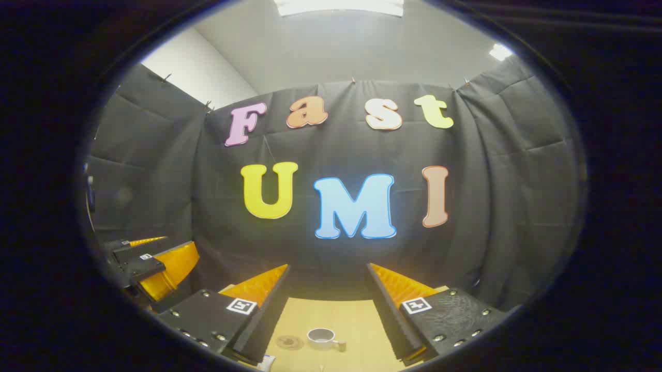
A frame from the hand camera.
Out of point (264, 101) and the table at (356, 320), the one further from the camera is point (264, 101).
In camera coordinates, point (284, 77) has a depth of 72in.
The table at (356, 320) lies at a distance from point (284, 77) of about 119in.
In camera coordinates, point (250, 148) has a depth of 30in.
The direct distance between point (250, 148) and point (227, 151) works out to 6in.
